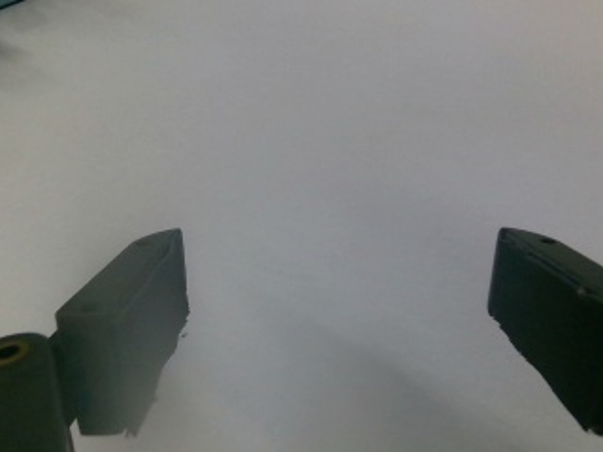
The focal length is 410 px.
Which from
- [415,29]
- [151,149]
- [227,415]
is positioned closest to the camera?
[227,415]

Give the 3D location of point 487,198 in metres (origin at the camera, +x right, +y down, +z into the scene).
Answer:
(0.083, -0.012, 0.183)

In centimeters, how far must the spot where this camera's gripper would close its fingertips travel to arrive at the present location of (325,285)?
4.9

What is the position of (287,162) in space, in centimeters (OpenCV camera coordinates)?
(-0.7, -3.2, 20.7)

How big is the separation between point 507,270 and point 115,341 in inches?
3.10

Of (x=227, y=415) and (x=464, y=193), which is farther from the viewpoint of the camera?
(x=464, y=193)

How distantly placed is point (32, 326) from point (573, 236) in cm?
22.0

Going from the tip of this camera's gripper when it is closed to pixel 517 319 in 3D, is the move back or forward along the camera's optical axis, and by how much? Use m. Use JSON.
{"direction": "back", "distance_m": 0.025}

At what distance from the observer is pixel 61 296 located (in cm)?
16.7

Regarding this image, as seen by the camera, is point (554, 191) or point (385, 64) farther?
point (385, 64)

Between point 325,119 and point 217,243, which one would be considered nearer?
point 217,243

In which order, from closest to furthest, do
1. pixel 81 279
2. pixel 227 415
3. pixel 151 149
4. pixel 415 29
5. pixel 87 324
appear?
pixel 87 324, pixel 227 415, pixel 81 279, pixel 151 149, pixel 415 29

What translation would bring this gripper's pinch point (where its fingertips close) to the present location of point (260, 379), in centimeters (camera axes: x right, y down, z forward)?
(-2.2, 4.5, 2.4)

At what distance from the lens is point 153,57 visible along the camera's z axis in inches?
11.25

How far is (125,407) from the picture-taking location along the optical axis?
0.222 feet

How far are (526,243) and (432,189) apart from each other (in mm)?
105

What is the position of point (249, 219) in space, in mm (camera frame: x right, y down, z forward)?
(-23, -3, 185)

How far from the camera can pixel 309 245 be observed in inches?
6.78

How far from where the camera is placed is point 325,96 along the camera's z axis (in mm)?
240

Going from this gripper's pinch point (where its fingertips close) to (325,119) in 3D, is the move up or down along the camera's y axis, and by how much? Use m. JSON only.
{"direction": "up", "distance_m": 0.065}

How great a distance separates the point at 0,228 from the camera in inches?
7.60

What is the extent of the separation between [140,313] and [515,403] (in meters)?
0.12

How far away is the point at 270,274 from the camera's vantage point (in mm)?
165

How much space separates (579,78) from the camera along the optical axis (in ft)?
0.77

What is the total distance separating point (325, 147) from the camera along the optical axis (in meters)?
0.21

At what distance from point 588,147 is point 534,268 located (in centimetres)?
15.9

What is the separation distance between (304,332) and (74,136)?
0.18 m
